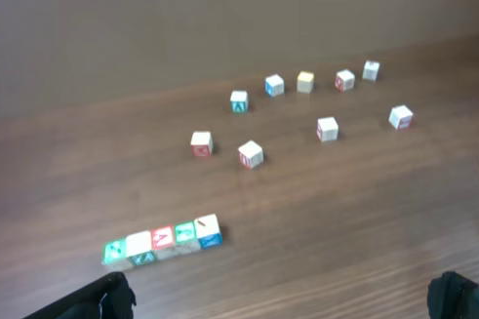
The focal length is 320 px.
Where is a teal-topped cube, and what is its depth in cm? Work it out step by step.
Pixel: (116, 262)
Opposite edges: (103, 260), (126, 253)
Apparent size = sqrt((126 - 103)^2 + (260 - 253)^2) = 24 px
True size ≈ 3.0 cm
Depth = focal length * true size / apparent size = 320 * 3.0 / 24 = 40.0 cm
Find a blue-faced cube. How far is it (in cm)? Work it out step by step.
Pixel: (205, 223)
Opposite edges: (204, 217), (211, 246)
Apparent size = sqrt((211 - 204)^2 + (246 - 217)^2) = 30 px
True size ≈ 4.2 cm
Depth = focal length * true size / apparent size = 320 * 4.2 / 30 = 44.8 cm
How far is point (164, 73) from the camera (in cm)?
67.2
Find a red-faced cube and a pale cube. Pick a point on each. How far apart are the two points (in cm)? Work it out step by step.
Red-faced cube: pixel (201, 137), depth ≈ 54.8 cm
Pale cube: pixel (251, 151), depth ≈ 52.6 cm
Offset in the image plane ≈ 9.3 cm
Depth offset = 54.8 - 52.6 = 2.2 cm
Distance = sqrt(offset in the image plane^2 + depth offset^2) = sqrt(9.3^2 + 2.2^2) = 9.6 cm
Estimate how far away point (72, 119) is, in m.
0.632
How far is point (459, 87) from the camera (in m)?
0.695
